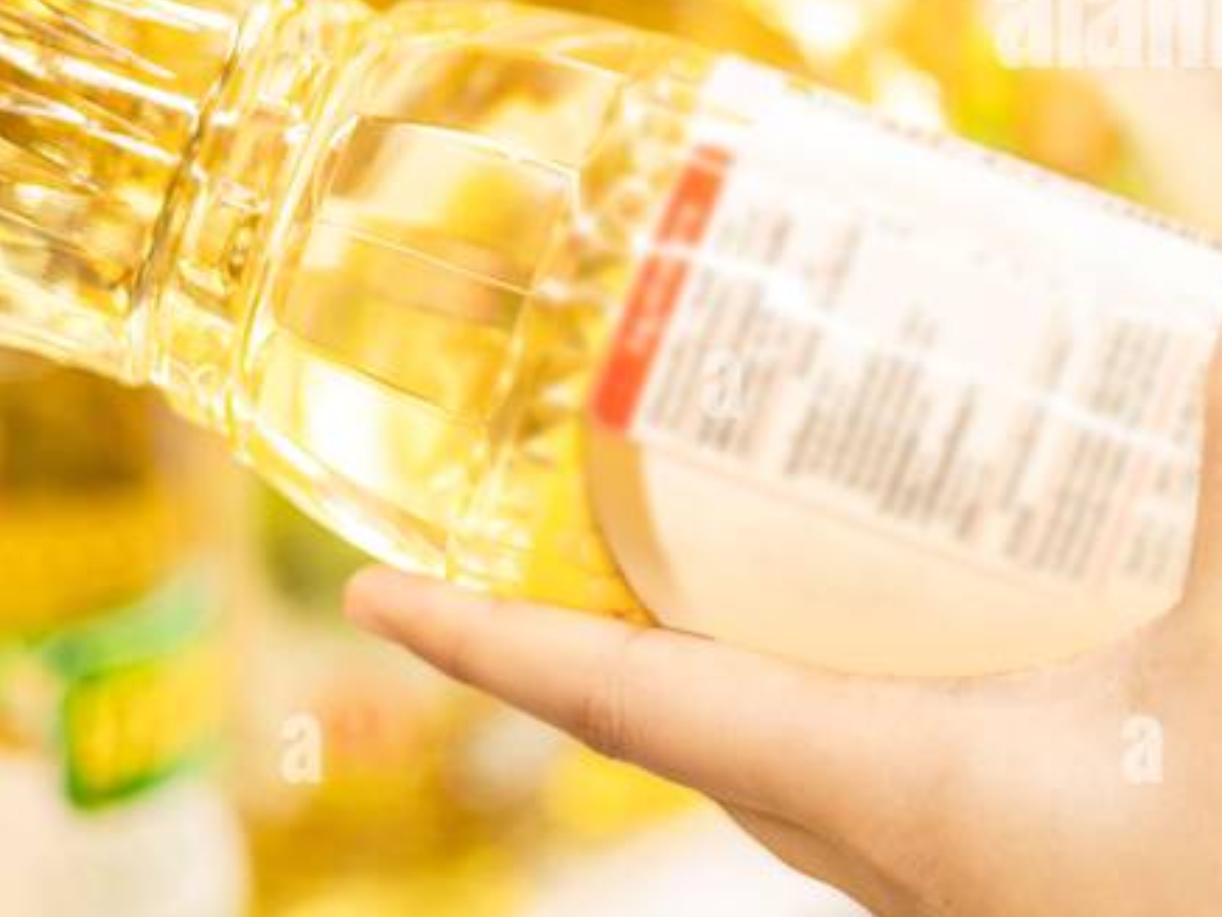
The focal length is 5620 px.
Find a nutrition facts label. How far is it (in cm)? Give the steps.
Pixel: (895, 394)
Opposite edges: (620, 321), (1195, 466)
Size in pixels = √((1195 - 620)² + (466 - 321)²) = 593 px
Actual size ≈ 7.1 cm
Depth = focal length × actual size / size in pixels = 5620 × 7.1 / 593 = 67.3 cm
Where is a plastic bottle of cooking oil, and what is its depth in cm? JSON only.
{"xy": [505, 273], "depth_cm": 70.8}
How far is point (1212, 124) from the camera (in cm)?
78.8
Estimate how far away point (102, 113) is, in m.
0.72
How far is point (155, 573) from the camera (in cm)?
81.4
